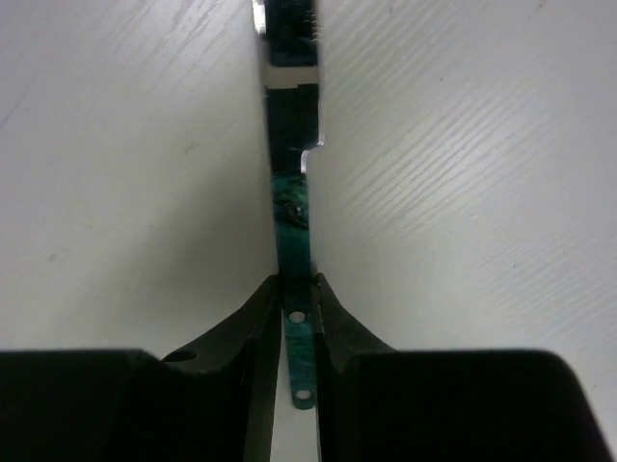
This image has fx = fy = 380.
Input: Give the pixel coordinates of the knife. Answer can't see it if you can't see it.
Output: (291, 221)
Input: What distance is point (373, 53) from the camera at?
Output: 11.8 centimetres
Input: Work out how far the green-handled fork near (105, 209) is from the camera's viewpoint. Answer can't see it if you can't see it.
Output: can't see it
